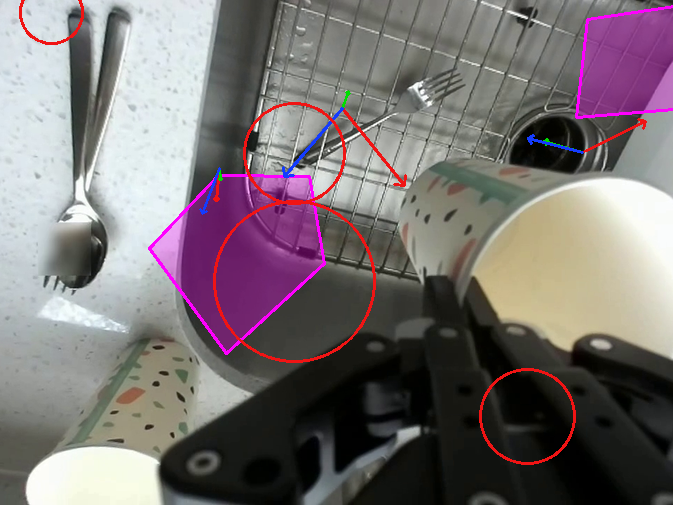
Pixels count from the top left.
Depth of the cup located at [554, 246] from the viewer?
0.210 m
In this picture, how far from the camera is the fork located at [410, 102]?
0.517 m
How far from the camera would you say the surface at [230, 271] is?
0.505 m
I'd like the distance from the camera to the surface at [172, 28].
0.283 m
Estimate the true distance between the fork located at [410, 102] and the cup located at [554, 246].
0.342 m
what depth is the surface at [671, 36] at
0.510 m
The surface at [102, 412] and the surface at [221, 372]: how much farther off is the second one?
0.100 m
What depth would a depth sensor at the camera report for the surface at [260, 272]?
0.557 m
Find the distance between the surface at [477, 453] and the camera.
0.078 m
